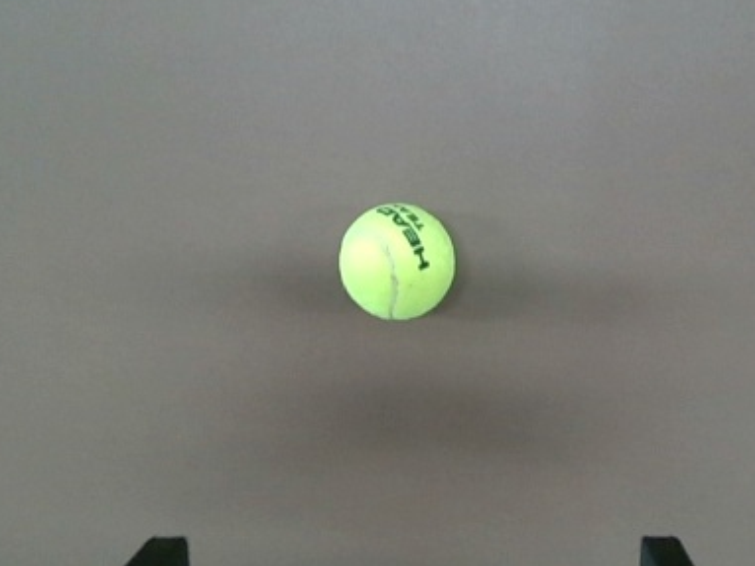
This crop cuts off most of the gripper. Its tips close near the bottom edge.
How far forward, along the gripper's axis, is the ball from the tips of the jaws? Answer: 25.7 centimetres.
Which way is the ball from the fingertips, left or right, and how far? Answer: Left: 2.8 centimetres.
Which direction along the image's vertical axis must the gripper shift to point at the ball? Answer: Up.
